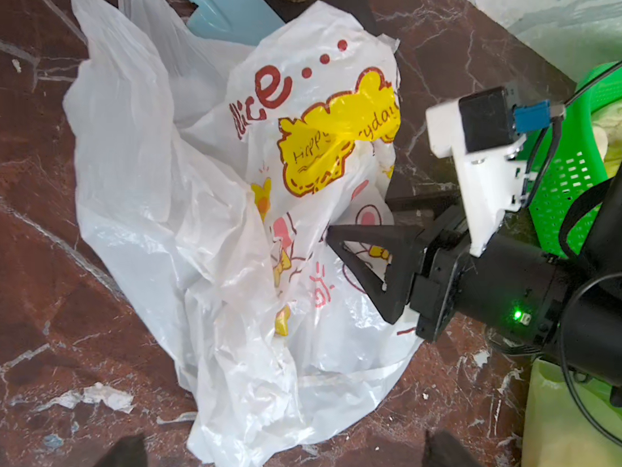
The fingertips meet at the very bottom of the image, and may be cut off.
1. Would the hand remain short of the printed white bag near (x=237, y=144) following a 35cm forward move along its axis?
No
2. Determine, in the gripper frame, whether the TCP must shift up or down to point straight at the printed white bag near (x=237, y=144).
Up
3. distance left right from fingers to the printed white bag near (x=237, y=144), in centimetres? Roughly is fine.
3cm left
